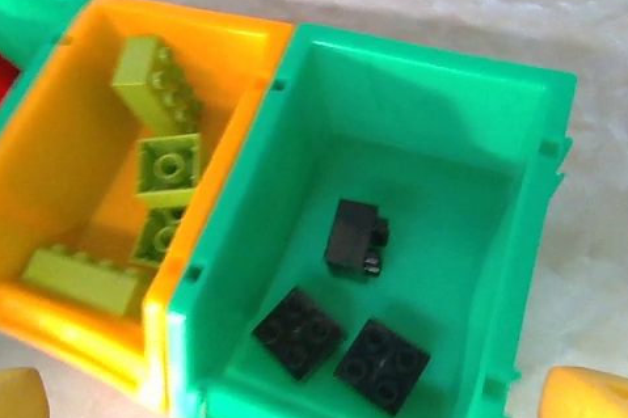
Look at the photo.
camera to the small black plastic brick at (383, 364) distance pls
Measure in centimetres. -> Roughly 22.6 cm.
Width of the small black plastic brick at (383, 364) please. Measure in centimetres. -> Looks like 3.2 cm.
